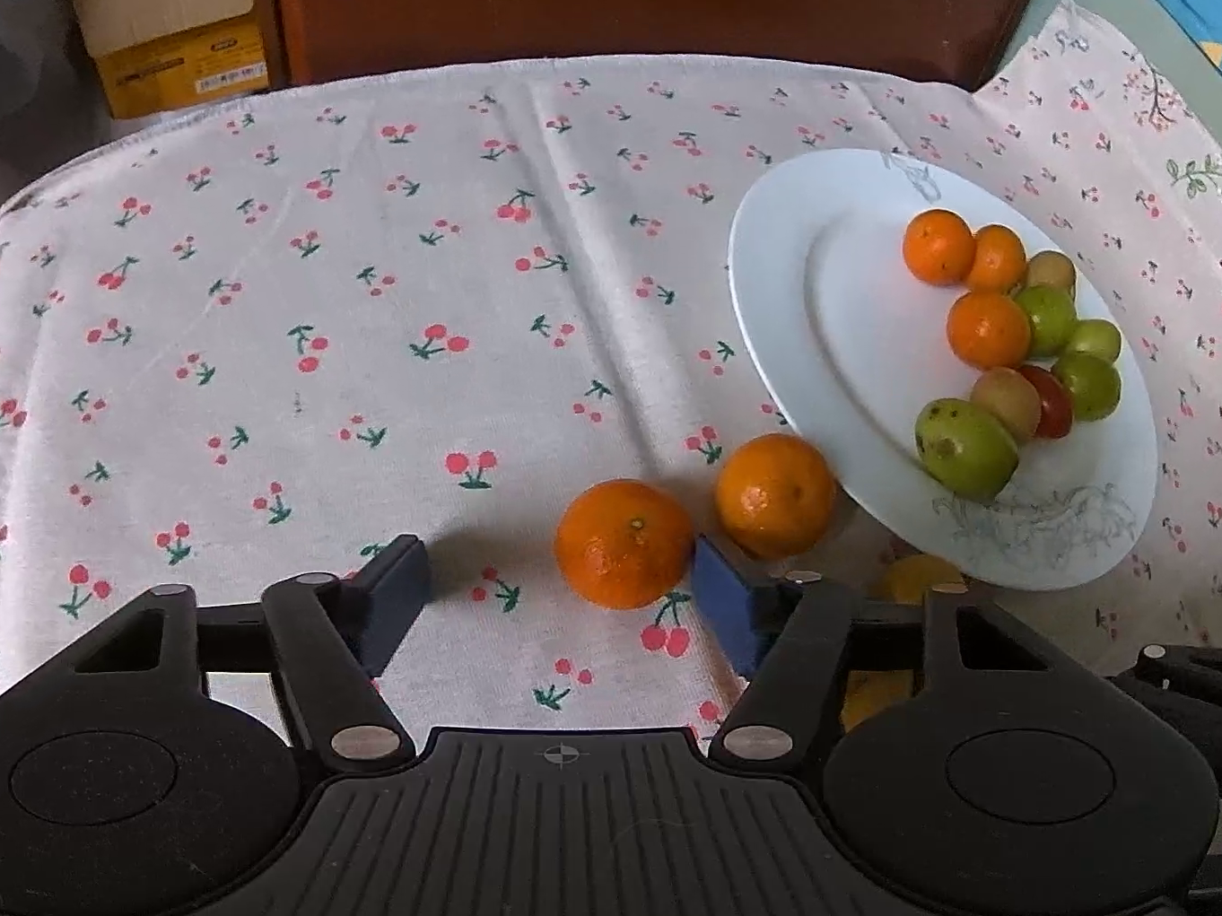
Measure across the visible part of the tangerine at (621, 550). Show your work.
Actual span: about 3.1 cm
Endpoints: (602, 608), (644, 482)
Span in the image = sqrt((644 - 602)^2 + (608 - 482)^2) = 133 px
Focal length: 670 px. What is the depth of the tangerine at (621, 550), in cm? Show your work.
Distance from the camera = focal length * actual span / span in the image = 670 * 3.1 / 133 = 15.6 cm
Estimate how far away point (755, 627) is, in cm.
10.8
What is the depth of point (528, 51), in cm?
29.3
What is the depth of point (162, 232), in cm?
21.7
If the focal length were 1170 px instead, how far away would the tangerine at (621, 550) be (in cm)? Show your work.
Distance from the camera = focal length * actual span / span in the image = 1170 * 3.1 / 133 = 27.3 cm
